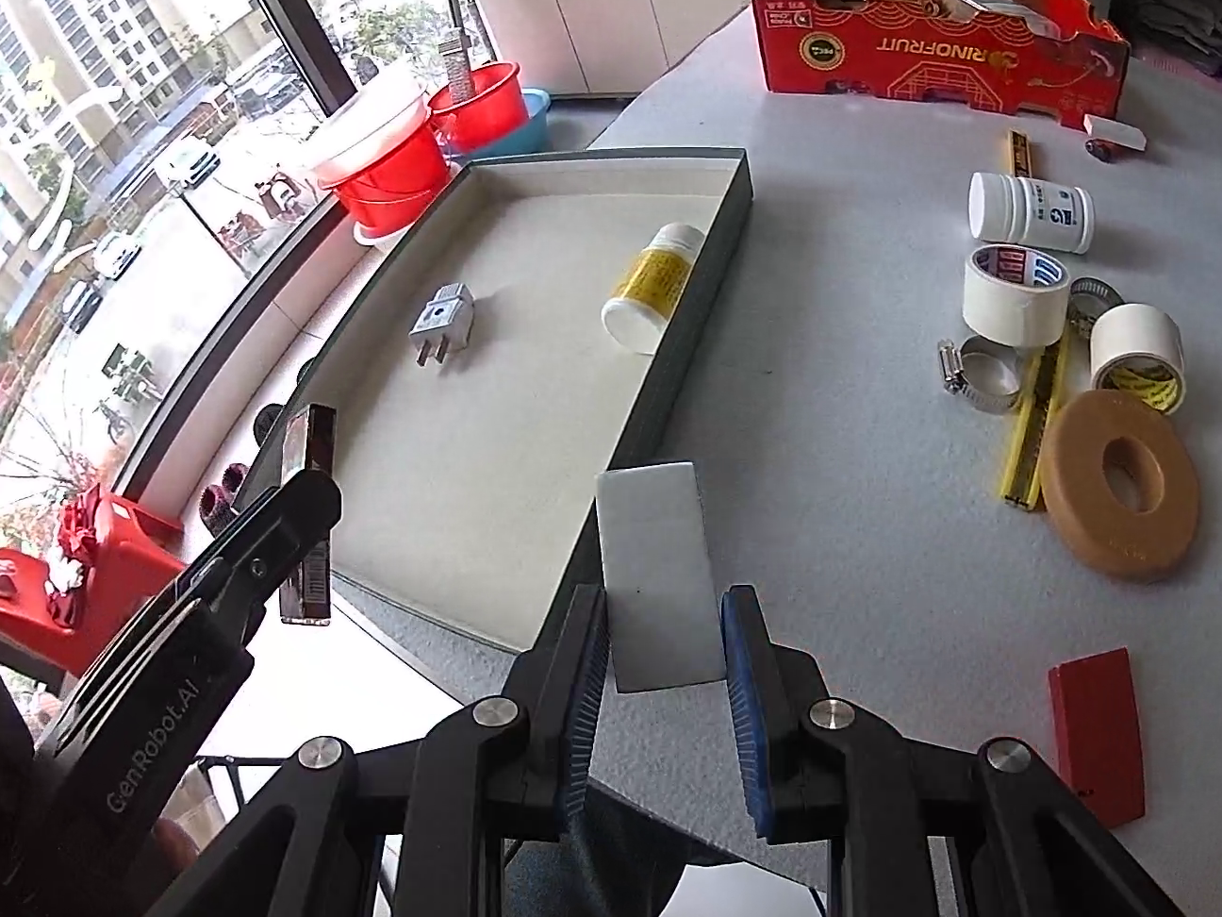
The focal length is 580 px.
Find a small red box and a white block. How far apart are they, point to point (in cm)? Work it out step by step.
Small red box: pixel (825, 41), depth ≈ 33.9 cm
White block: pixel (657, 573), depth ≈ 12.4 cm
Offset across the image ≈ 35.1 cm
Depth offset = 33.9 - 12.4 = 21.5 cm
Total distance = sqrt(offset across the image^2 + depth offset^2) = sqrt(35.1^2 + 21.5^2) = 41.2 cm
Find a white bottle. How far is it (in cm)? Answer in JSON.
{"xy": [636, 317], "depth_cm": 25.2}
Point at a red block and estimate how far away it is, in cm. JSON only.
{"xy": [1097, 725], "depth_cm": 14.6}
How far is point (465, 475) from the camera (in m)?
0.262
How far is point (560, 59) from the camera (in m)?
1.365
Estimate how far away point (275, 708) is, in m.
0.796
